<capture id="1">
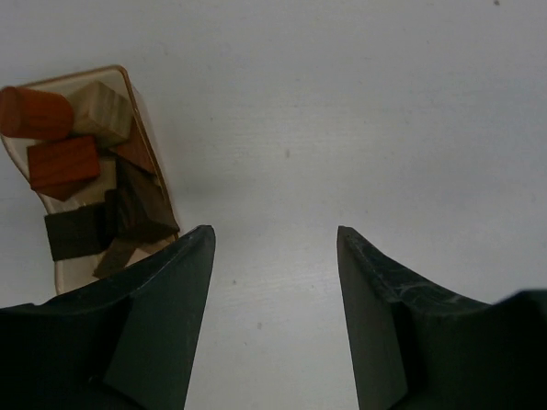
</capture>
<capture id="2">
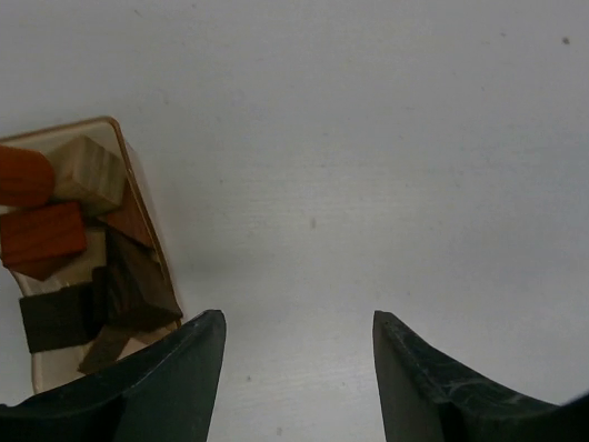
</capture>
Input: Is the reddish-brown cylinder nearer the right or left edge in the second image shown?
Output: Left
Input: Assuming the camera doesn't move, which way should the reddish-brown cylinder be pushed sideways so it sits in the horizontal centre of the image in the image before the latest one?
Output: Right
